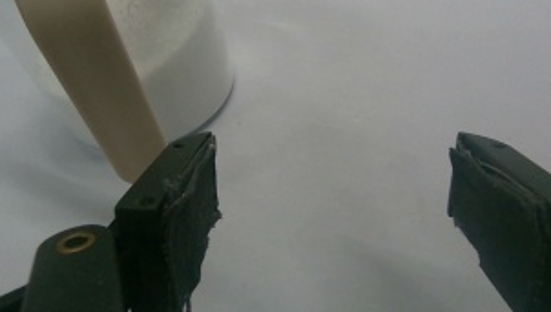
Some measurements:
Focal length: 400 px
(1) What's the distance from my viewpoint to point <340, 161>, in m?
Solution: 0.156 meters.
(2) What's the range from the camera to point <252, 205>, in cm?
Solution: 14.9 centimeters.
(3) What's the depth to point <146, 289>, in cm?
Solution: 7.1 centimeters.
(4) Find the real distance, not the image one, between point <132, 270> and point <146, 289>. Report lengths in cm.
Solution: 0.4 centimeters.
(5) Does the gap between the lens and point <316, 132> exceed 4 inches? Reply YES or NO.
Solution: YES.
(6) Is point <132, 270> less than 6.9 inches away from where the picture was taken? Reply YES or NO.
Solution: YES.
